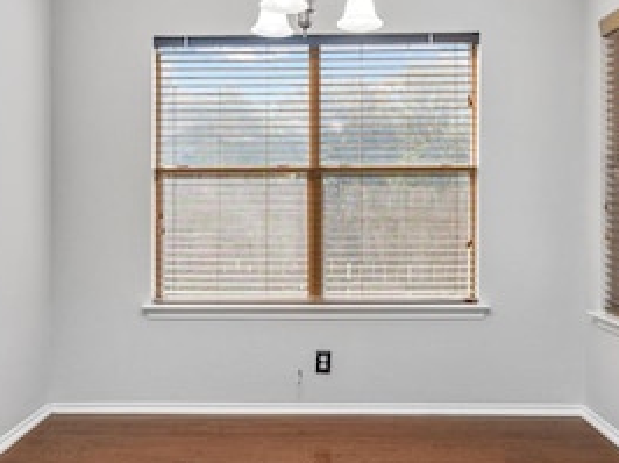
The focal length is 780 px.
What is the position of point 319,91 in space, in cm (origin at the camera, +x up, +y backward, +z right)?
(79, -431, 6)

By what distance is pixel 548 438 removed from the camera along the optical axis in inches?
154

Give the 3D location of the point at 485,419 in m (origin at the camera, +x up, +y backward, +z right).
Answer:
(-1.00, -4.23, 0.95)

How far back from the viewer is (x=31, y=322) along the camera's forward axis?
13.5 ft

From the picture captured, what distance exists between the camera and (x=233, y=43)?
14.1 feet

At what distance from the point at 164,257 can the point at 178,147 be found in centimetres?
62

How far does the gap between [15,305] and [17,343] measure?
0.20 m

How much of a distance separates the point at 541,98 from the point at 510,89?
6.9 inches

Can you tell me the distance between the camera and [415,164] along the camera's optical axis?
170 inches

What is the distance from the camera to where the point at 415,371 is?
14.2 ft

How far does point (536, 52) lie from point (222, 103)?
5.82 ft

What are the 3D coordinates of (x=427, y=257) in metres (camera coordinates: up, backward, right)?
(-0.14, -4.36, 0.66)

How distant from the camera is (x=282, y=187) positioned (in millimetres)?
4354

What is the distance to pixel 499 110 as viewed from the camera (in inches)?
167

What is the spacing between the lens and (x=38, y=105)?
413 cm

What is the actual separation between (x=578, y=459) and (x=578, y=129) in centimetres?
174

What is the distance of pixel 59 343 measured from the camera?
14.5 ft

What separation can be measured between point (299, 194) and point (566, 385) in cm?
181
